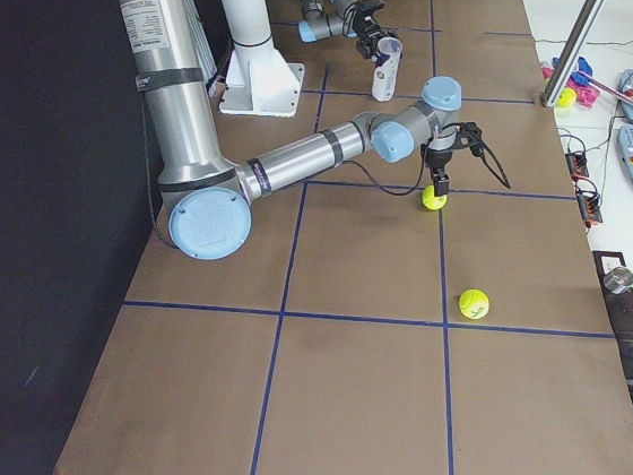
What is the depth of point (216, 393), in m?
0.920
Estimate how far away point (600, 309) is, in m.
1.031
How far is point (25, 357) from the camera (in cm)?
85.6
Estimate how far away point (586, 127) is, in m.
1.529
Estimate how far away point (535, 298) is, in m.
1.045
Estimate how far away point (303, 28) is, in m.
1.457
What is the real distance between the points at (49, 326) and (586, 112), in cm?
177.0
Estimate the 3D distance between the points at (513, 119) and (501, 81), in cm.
18.8
